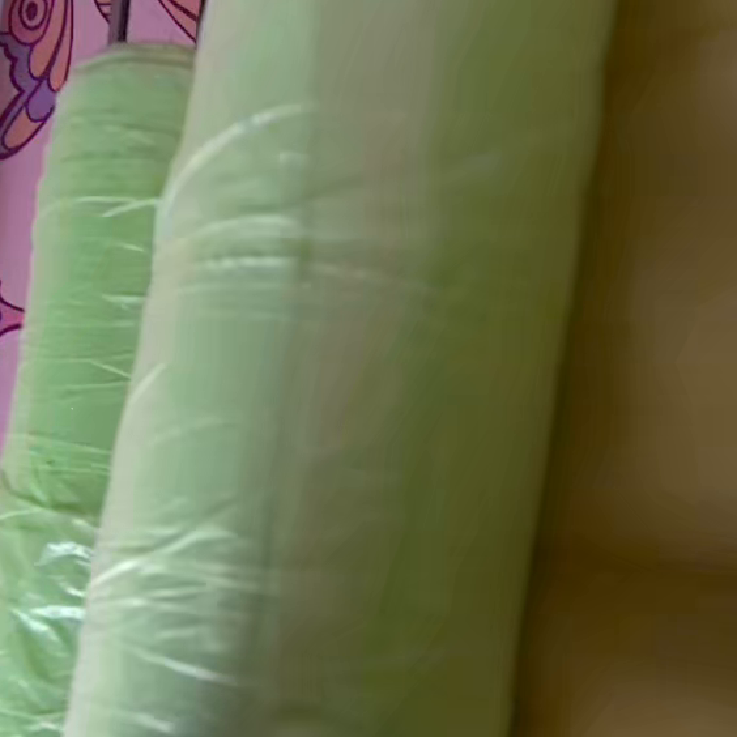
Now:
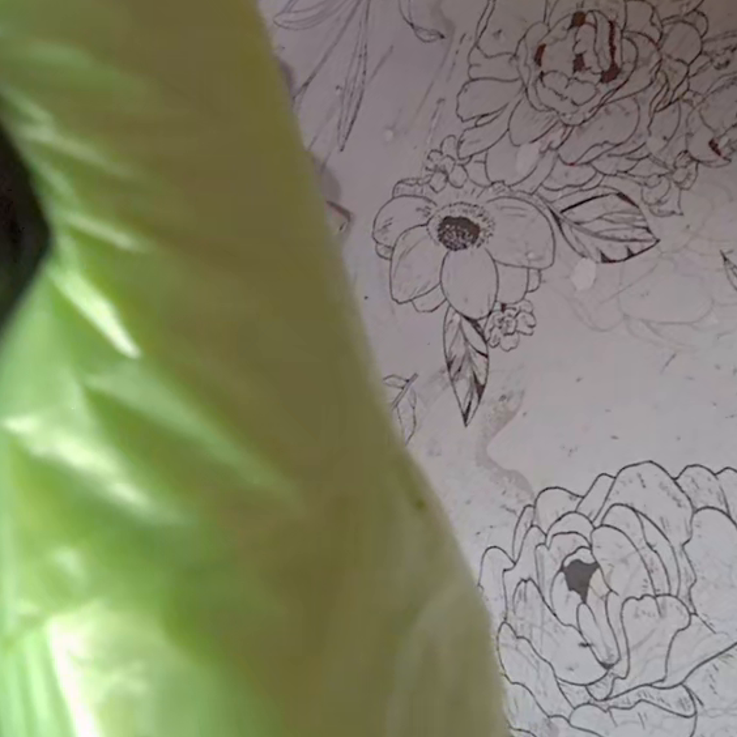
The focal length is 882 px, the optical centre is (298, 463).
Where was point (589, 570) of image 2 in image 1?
out of view
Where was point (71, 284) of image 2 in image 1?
moved
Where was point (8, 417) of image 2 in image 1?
moved
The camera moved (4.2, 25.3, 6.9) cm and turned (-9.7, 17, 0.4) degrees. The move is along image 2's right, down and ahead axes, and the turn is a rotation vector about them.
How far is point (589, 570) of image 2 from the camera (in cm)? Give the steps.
Match in image 1: out of view, so can't triangulate
Depth by eye ≈ 35.5 cm
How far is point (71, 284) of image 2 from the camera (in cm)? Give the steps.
Match in image 1: it moved, so can't triangulate
Depth by eye ≈ 6.0 cm
